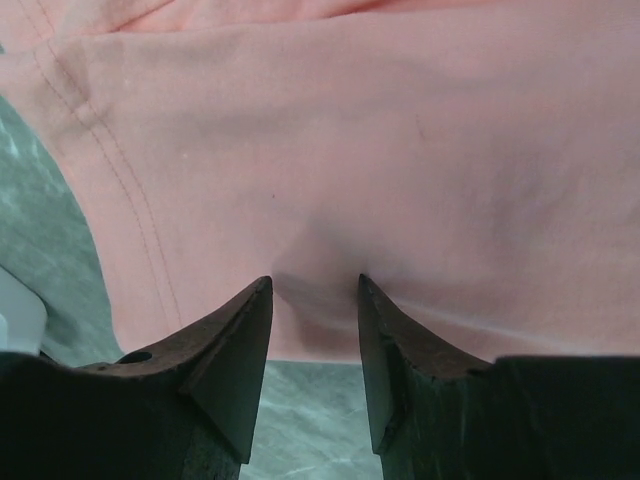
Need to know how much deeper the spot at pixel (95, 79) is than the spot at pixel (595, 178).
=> 3.5 cm
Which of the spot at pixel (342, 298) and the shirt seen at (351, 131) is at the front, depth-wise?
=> the shirt seen at (351, 131)
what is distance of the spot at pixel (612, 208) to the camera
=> 11.0 cm
